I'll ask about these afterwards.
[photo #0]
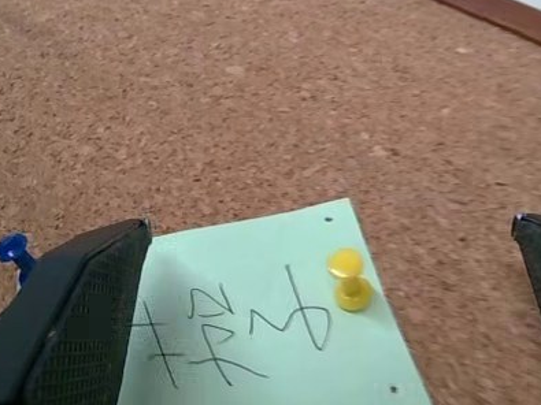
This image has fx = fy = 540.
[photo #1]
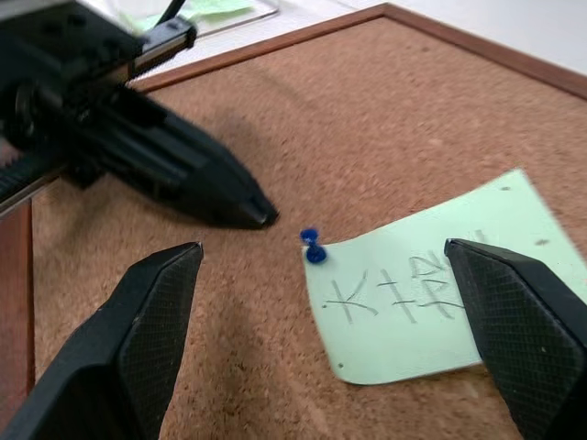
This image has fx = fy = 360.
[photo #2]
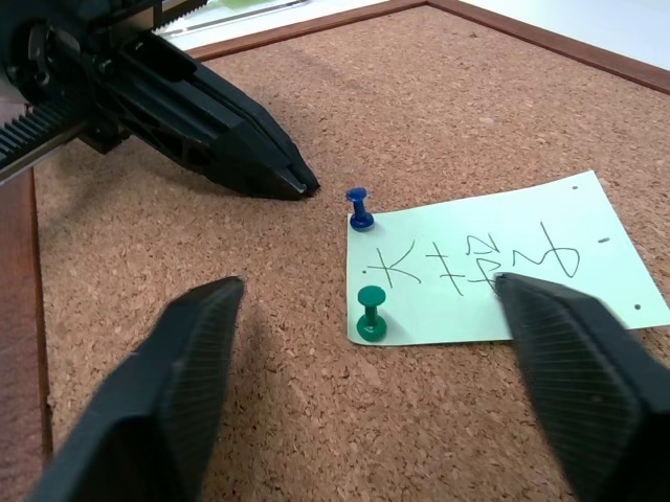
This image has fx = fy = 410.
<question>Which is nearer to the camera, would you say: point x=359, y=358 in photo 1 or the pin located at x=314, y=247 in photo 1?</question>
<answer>Point x=359, y=358 in photo 1.</answer>
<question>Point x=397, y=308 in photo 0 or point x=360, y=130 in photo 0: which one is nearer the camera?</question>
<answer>Point x=397, y=308 in photo 0.</answer>
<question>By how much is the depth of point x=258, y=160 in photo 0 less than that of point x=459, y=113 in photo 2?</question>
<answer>1.7 inches.</answer>
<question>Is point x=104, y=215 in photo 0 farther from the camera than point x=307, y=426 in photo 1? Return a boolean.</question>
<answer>True</answer>
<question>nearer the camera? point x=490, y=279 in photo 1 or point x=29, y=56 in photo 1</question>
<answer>Point x=490, y=279 in photo 1.</answer>
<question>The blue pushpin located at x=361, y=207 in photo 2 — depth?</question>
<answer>5.1 inches.</answer>
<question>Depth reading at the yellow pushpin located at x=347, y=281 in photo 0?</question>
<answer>4.1 inches.</answer>
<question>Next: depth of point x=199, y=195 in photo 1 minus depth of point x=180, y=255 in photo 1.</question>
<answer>1.7 inches.</answer>
